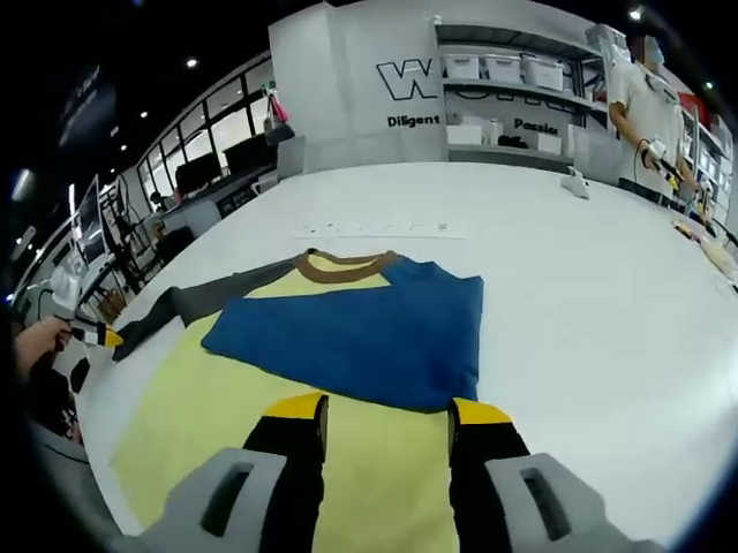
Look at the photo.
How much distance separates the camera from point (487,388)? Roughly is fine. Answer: 16 cm
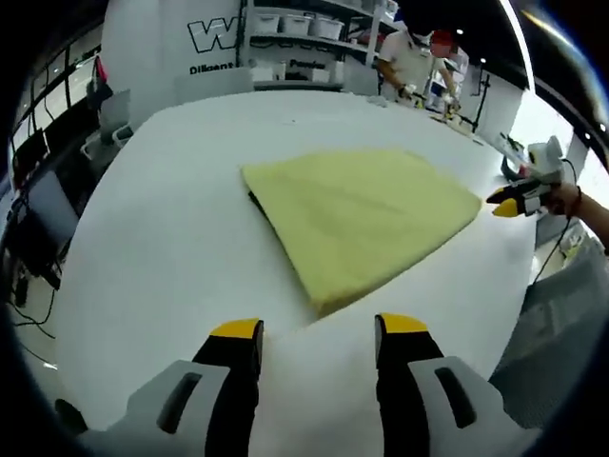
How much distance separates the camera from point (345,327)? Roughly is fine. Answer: 14 cm
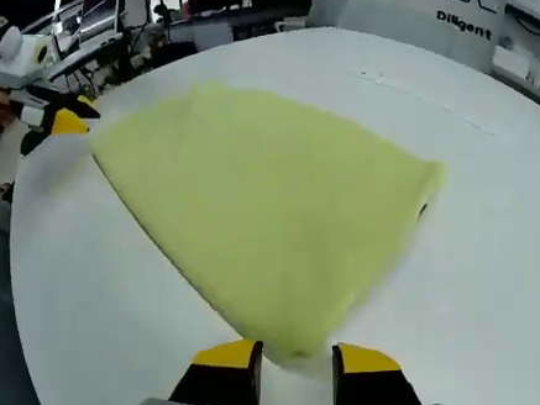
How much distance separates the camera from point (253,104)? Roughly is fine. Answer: 32 cm
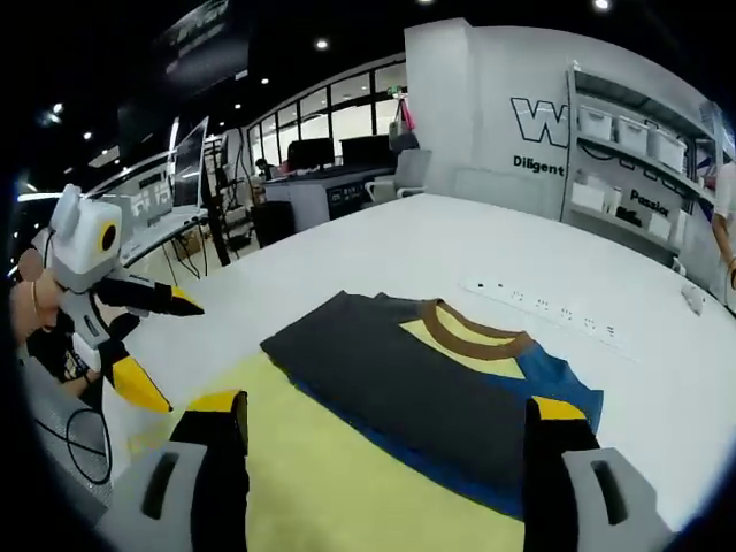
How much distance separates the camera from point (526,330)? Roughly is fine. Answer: 26 cm
